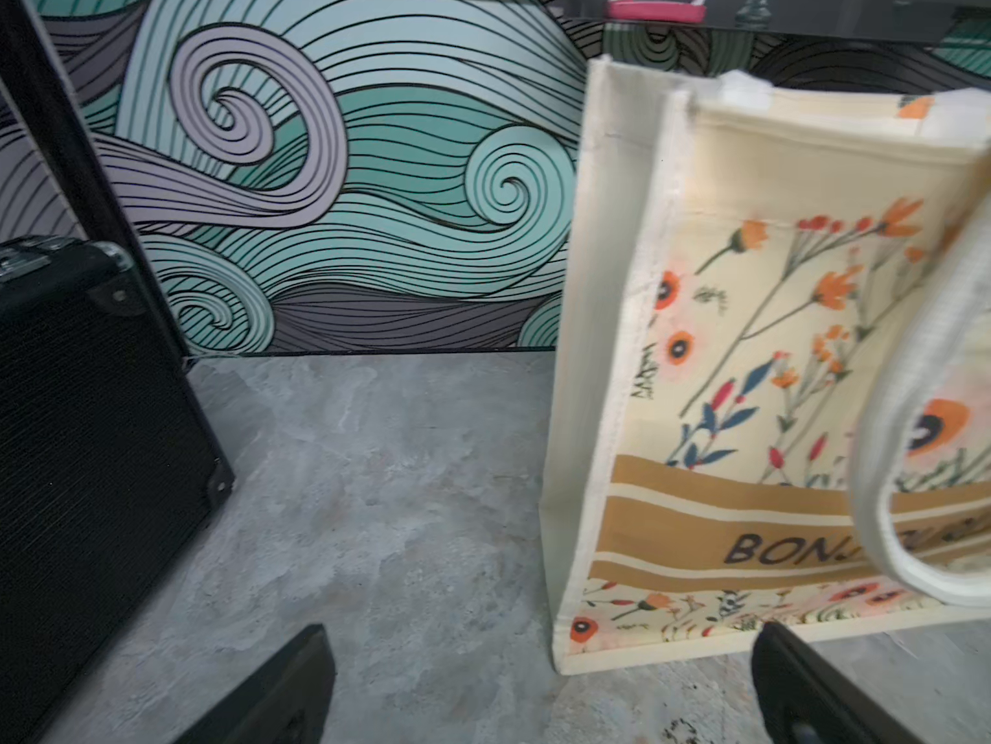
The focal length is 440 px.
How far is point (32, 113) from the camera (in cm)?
38.8
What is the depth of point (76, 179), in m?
0.424
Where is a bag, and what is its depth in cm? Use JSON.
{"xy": [768, 502], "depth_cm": 22.4}
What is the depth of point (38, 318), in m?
0.219
